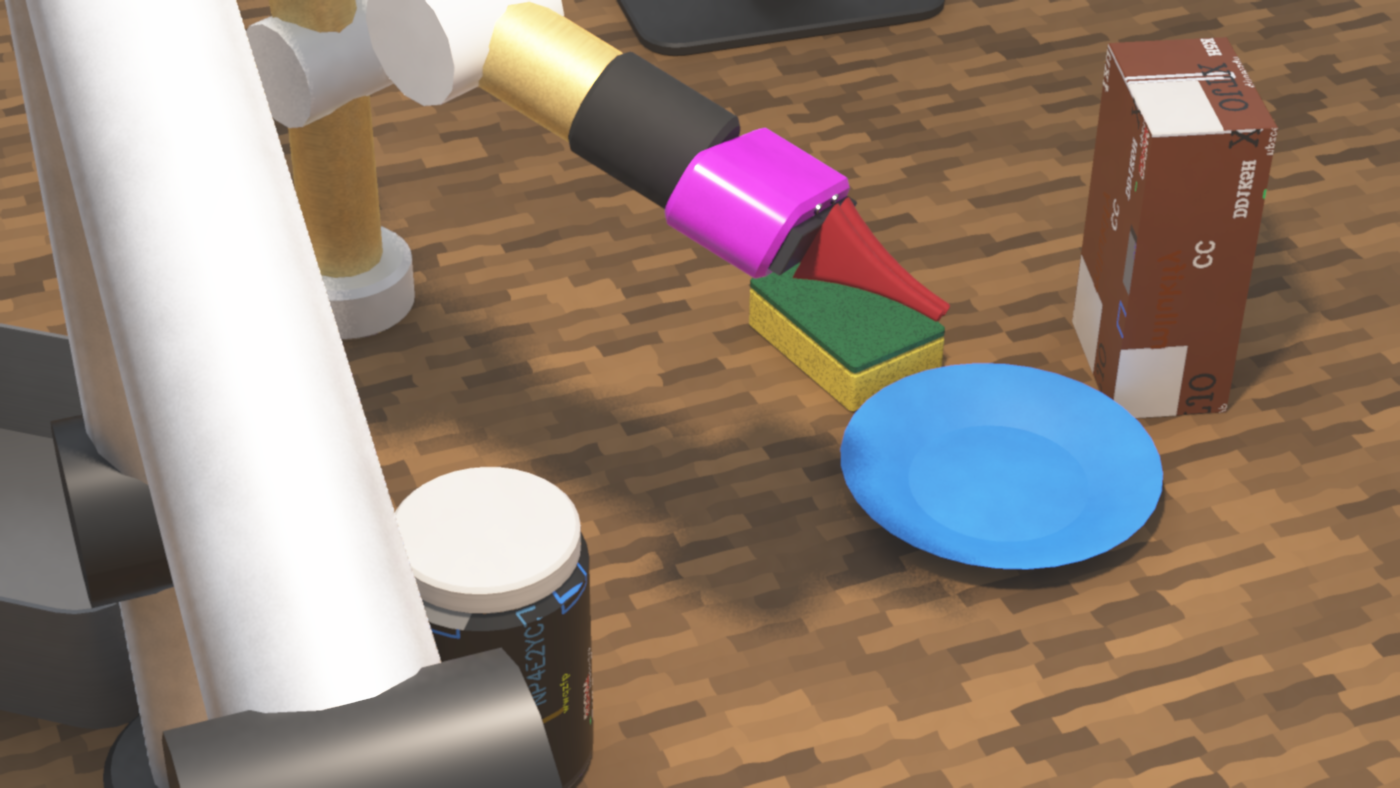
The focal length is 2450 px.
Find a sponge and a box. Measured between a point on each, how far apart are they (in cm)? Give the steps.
Sponge: at (844, 334), depth: about 135.0 cm
Box: at (1171, 224), depth: about 126.8 cm
Gap across the image: about 17.3 cm
Depth gap = 135.0 - 126.8 = 8.2 cm
Total distance = sqrt(gap across the image^2 + depth gap^2) = sqrt(17.3^2 + 8.2^2) = 19.1 cm
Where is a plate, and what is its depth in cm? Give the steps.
Location: (1001, 466)
Edges: (841, 457), (1162, 474)
Size in pixels = sqrt((1162 - 841)^2 + (474 - 457)^2) = 321 px
Real size: about 16.8 cm
Distance = focal length * real size / size in pixels = 2450 * 16.8 / 321 = 128.2 cm
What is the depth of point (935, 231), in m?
1.489
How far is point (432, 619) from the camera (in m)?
1.042
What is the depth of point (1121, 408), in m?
1.325
